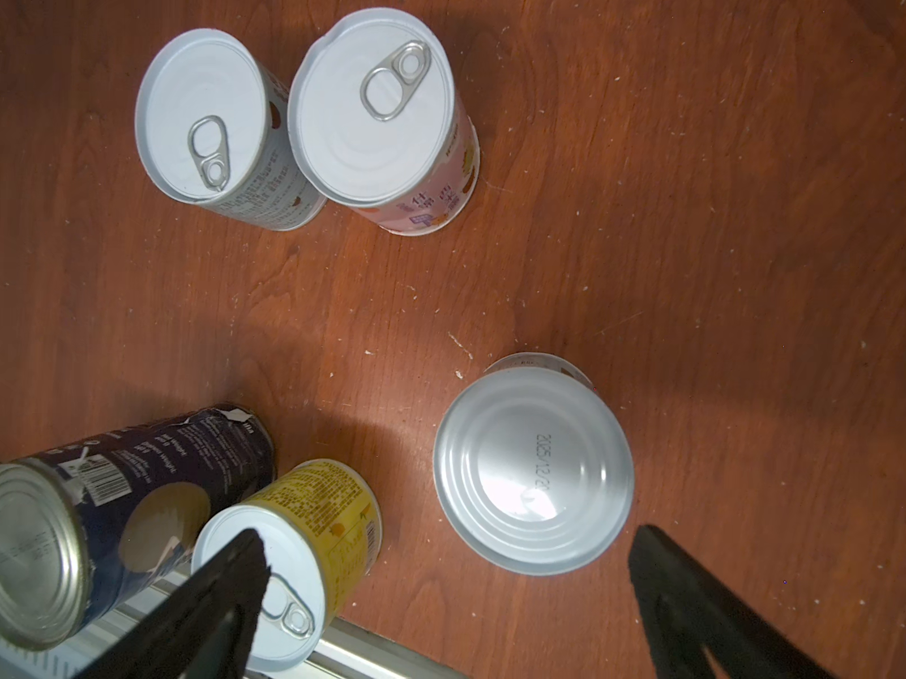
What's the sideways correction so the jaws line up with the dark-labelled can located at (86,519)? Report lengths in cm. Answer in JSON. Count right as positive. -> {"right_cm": -13.9}
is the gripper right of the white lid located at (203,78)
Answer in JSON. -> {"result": true}
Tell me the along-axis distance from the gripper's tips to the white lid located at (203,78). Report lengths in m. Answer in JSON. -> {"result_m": 0.149}
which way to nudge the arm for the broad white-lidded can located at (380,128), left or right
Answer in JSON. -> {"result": "left"}
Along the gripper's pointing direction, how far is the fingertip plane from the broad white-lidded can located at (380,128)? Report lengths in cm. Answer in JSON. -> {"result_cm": 11.6}
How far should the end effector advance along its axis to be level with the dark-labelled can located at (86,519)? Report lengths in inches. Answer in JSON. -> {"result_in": 1.6}
